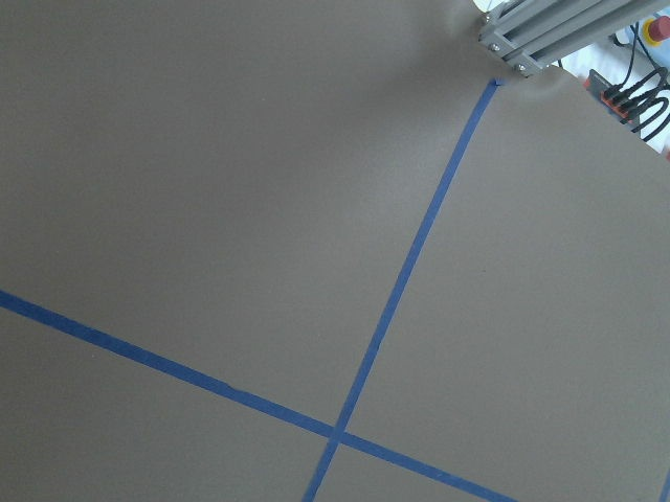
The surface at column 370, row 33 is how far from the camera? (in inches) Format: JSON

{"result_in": 16.4}

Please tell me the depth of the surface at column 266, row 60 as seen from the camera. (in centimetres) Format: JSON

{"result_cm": 38.7}

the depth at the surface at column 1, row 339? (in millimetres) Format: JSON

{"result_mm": 325}

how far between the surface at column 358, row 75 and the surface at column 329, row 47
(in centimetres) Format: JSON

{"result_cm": 3.3}

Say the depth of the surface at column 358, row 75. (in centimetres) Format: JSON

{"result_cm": 41.3}

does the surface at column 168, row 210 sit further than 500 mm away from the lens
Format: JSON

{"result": false}

